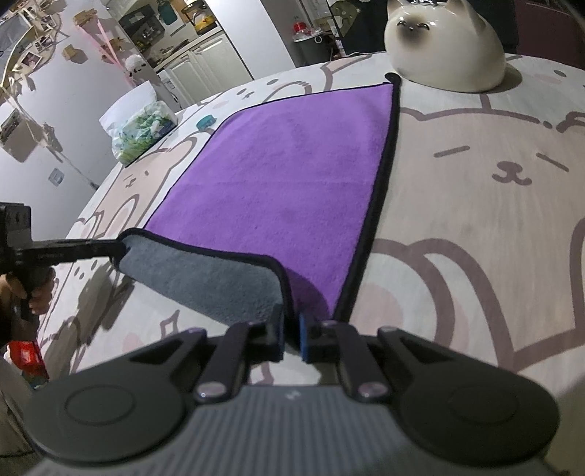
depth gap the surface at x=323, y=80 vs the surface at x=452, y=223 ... 21.4 centimetres
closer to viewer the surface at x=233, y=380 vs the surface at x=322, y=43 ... The surface at x=233, y=380
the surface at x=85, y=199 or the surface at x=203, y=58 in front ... The surface at x=85, y=199
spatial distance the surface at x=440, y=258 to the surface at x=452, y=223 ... 3.0 centimetres
